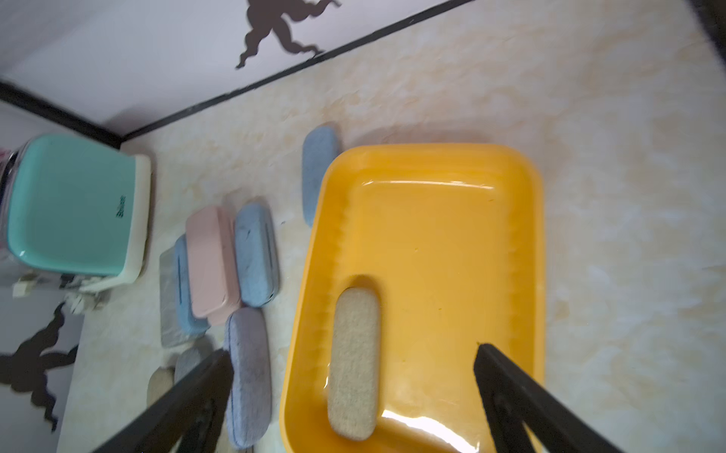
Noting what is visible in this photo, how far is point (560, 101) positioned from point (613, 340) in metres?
0.271

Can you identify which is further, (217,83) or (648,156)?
(217,83)

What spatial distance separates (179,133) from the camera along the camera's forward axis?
0.627 m

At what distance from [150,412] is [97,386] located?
70.5 cm

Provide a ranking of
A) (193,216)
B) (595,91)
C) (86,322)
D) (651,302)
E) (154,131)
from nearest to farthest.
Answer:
1. (651,302)
2. (595,91)
3. (193,216)
4. (86,322)
5. (154,131)

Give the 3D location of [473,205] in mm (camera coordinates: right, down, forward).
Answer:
(157, -18, 336)

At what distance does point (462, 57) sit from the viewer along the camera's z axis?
0.401 metres

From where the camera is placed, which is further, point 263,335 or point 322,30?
point 322,30

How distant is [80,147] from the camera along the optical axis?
48.8 centimetres

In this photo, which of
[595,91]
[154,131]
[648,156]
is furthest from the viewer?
[154,131]

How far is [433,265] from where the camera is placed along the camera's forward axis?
0.335 m

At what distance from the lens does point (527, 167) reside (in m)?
0.264

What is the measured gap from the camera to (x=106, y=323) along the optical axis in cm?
54.8

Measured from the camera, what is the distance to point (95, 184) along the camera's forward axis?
0.494 metres

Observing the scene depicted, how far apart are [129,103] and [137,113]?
0.097ft

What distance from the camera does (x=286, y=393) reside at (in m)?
0.294

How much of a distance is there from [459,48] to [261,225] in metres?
0.418

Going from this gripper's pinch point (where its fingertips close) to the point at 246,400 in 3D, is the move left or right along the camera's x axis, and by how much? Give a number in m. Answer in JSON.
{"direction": "left", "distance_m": 0.142}

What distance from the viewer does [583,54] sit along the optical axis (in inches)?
13.32

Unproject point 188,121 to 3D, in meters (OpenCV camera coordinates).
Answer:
(-0.413, -0.227, 0.628)

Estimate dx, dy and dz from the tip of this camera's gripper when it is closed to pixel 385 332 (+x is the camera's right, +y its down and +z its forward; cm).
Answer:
(4.0, 8.8, 24.0)

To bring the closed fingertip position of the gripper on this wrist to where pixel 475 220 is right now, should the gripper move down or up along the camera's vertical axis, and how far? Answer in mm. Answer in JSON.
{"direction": "up", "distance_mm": 51}

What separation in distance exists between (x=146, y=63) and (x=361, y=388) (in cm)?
70.2

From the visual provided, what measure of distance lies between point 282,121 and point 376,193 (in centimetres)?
26.0

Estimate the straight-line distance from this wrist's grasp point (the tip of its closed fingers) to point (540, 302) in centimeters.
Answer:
22.1

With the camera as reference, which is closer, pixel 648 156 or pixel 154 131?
pixel 648 156

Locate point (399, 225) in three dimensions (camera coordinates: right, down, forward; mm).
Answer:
(63, 6, 364)
